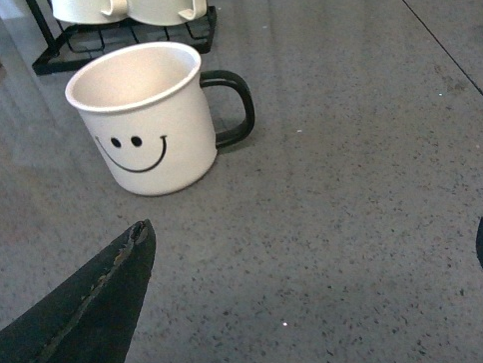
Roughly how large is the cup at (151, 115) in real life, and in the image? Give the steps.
Actual size ≈ 10.5 cm
Edges: (98, 148), (227, 71)
Apparent size = √((227 − 98)² + (148 − 71)²) = 150 px
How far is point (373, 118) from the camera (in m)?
0.347
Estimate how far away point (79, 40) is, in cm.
56.4
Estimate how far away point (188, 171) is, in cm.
29.5
